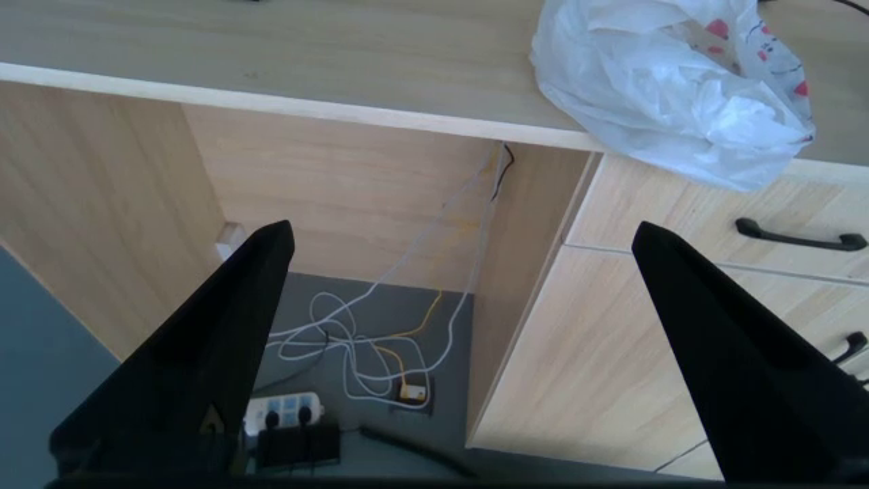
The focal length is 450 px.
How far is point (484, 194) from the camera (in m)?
1.08
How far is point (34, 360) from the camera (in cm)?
119.2
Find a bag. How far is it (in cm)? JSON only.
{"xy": [672, 82], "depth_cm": 32.9}
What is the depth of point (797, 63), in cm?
43.7
